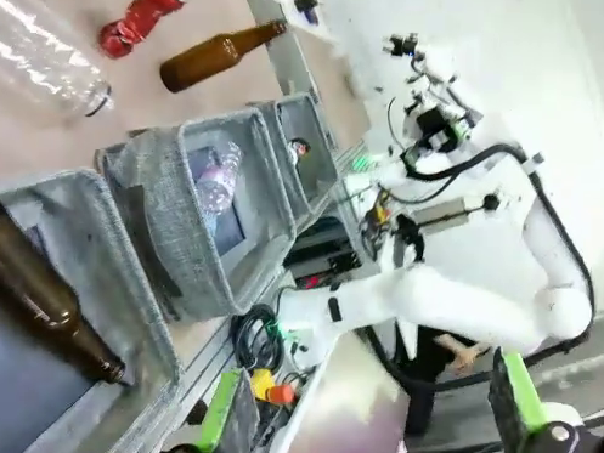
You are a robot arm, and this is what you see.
> Not the pixel distance, the real one: how far is the spot at pixel (456, 38) from the spot at pixel (406, 214)?
I get 1.35 m.
> Would you say the spot at pixel (456, 38) sits under 1.5 m away from the camera? Answer yes or no.
no
> Is the spot at pixel (580, 176) further back in the scene than the spot at pixel (94, 92)? Answer yes or no.
yes
> what depth is the spot at pixel (419, 24) at
Close to 2.88 m.
